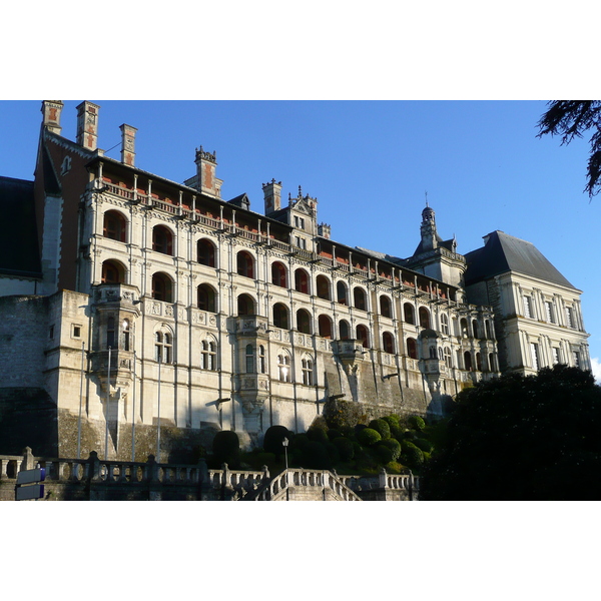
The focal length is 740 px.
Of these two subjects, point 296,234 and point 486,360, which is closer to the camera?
point 296,234

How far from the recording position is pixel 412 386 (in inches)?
2259

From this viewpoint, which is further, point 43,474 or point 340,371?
point 340,371

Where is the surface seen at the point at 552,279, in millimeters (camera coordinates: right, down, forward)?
(25538, -2082, 75125)

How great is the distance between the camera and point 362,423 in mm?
49375

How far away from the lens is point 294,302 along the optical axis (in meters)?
50.2

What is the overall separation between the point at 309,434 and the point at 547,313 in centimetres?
3736

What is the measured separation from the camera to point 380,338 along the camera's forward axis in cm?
5628

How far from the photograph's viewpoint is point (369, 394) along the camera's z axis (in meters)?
52.6

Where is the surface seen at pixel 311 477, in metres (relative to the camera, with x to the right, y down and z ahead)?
(0.40, 6.66, 27.94)

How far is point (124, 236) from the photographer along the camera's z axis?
137ft

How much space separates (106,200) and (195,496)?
69.5ft

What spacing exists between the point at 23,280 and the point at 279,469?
59.1 feet

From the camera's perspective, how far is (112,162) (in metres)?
41.7

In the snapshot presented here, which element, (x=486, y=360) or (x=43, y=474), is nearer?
(x=43, y=474)

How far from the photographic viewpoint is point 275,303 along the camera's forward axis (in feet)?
161

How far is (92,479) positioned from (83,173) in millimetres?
24363

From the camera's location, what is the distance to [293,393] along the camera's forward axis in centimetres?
4722

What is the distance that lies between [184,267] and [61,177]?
9.19 metres

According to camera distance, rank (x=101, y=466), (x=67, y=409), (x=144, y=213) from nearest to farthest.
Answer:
(x=101, y=466)
(x=67, y=409)
(x=144, y=213)

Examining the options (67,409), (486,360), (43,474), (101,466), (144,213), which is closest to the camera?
(43,474)

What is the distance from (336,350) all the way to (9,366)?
22701 millimetres

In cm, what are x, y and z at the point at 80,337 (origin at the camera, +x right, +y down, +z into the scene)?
(-1101, 183, 3709)
